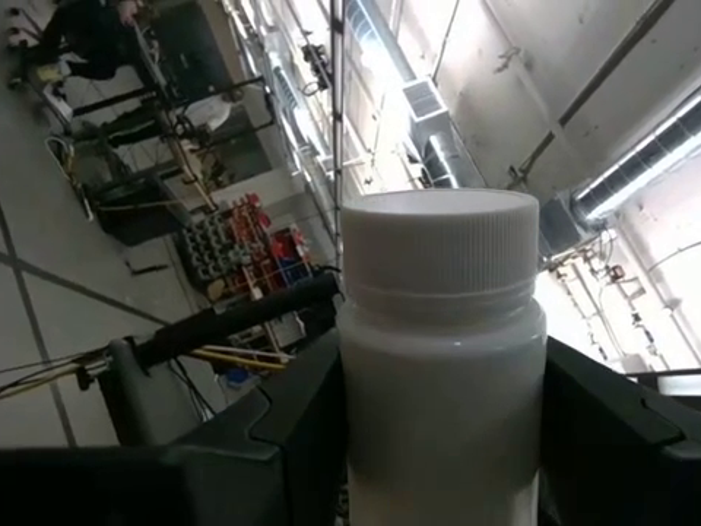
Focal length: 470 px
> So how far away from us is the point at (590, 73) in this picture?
242.7 centimeters
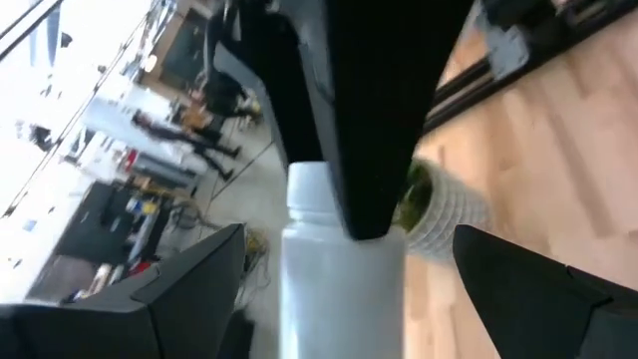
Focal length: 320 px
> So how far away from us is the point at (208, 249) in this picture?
8.4 centimeters
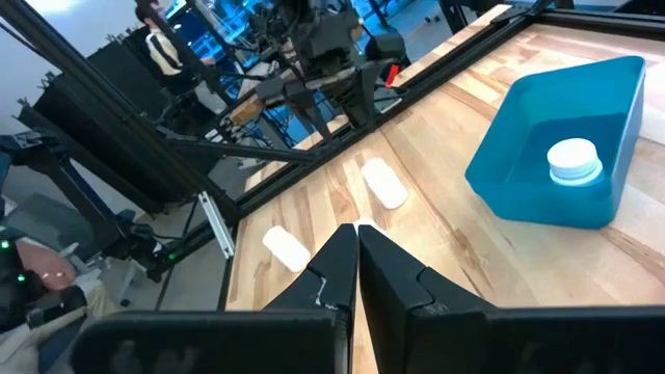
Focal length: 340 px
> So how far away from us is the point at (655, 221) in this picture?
28.7 centimeters
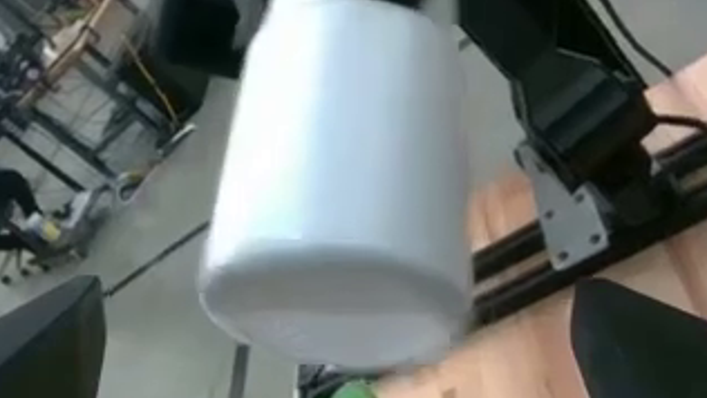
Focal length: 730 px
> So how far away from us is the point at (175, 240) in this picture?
355.8 centimeters
